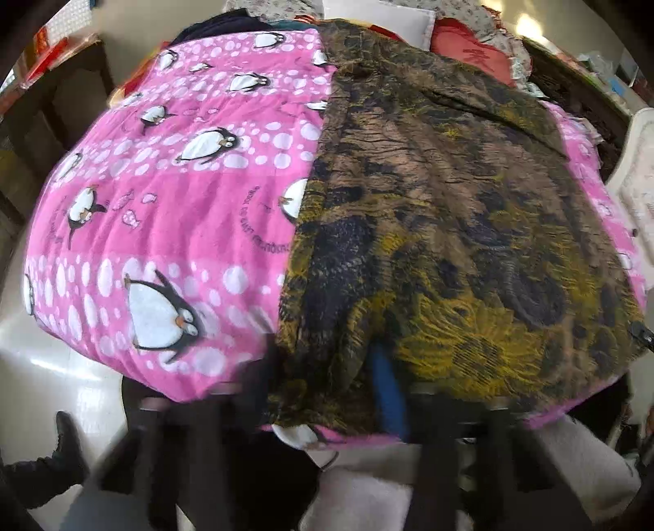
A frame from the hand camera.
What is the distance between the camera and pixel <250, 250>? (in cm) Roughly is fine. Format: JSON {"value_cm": 13}
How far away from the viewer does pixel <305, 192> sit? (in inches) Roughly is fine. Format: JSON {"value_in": 5}
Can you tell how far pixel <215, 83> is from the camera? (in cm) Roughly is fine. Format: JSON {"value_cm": 22}
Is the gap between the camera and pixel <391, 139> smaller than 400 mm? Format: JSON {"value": true}
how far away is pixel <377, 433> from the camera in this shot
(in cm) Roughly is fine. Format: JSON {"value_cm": 11}
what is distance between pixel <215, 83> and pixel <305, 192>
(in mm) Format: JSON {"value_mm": 238}
